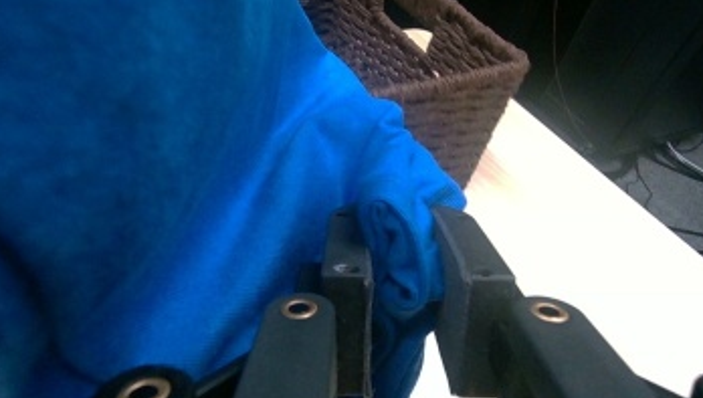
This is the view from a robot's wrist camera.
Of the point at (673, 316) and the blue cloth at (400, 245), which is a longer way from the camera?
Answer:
I'd go with the point at (673, 316).
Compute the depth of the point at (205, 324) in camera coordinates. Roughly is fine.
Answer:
It's 9 centimeters away.
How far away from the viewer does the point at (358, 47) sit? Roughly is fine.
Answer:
Somewhere near 46 centimeters.
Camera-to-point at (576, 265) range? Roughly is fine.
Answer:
Approximately 33 centimeters.
